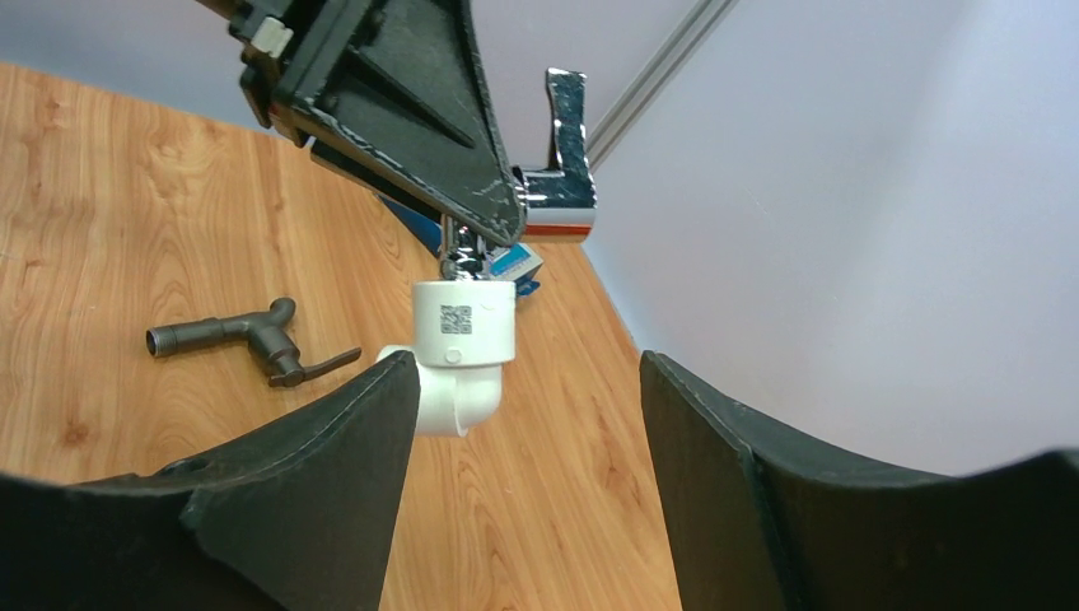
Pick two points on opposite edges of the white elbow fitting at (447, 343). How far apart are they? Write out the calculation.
Actual size ≈ 5.4 cm
Endpoints: (447, 281), (447, 435)
Size in the image = 435 - 281 = 154 px
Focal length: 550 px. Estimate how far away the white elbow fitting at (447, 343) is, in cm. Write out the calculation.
Distance from the camera = focal length × actual size / size in the image = 550 × 5.4 / 154 = 19.3 cm
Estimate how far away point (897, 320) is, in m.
0.55
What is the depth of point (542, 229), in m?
0.20
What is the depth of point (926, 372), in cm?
52.9
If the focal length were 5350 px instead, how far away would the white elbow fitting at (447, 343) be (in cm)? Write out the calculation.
Distance from the camera = focal length × actual size / size in the image = 5350 × 5.4 / 154 = 187.6 cm
